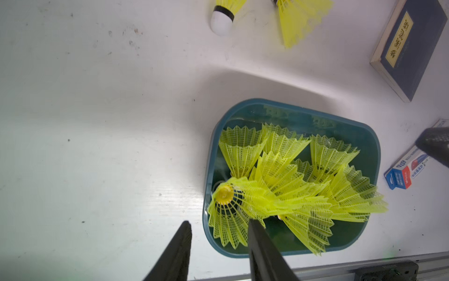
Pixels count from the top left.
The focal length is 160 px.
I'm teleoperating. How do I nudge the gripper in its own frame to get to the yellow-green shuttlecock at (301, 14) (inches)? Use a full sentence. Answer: Measured from the fingertips in the gripper frame, the yellow-green shuttlecock at (301, 14) lies 4.1 inches right, 5.2 inches up and 7.5 inches forward.
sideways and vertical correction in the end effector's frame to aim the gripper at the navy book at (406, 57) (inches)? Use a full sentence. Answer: Aligning the claw with the navy book at (406, 57) in the gripper's own frame takes 13.6 inches right and 3.2 inches up.
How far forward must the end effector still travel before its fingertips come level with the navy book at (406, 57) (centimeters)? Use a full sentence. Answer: The forward distance from the fingertips along the tool axis to the navy book at (406, 57) is 26.3 centimeters.
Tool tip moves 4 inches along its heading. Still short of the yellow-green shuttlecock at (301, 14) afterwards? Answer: Yep
